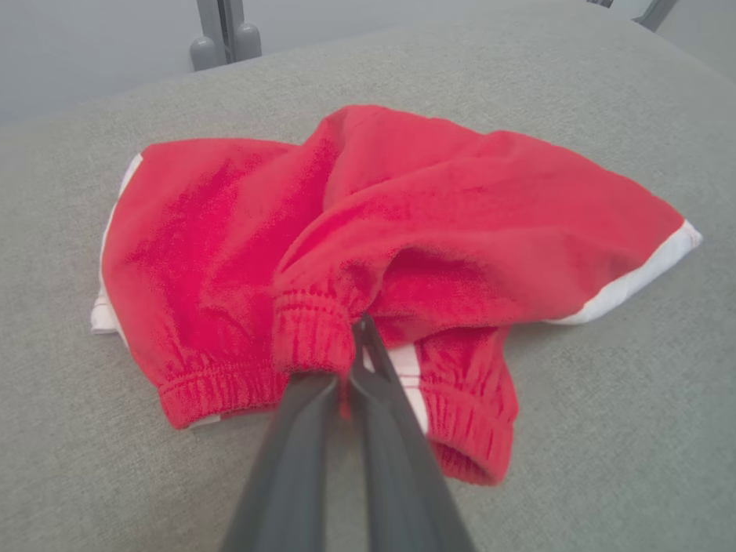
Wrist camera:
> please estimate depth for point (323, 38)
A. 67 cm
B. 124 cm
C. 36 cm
A
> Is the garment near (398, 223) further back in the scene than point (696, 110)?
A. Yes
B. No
B
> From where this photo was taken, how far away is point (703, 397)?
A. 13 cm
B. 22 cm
B
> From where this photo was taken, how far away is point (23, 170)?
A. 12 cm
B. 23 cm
B
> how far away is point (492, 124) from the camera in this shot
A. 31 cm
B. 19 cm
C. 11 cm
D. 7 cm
A
